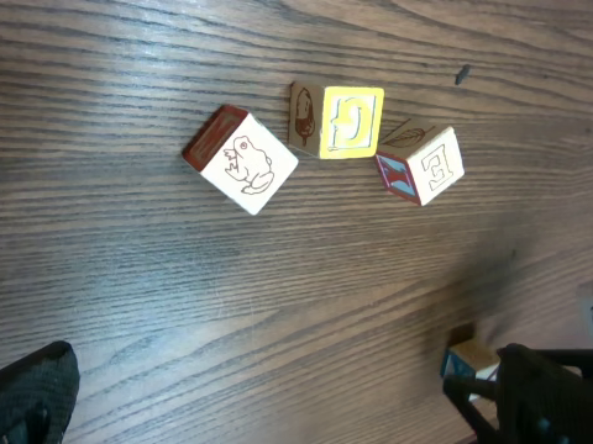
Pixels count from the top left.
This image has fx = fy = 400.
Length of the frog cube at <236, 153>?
Roughly 1.6 inches at its longest.
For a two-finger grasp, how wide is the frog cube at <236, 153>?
Approximately 1.2 inches.
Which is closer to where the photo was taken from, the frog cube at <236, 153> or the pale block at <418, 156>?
The closer one is the frog cube.
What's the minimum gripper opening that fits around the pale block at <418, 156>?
Around 1.8 inches across.
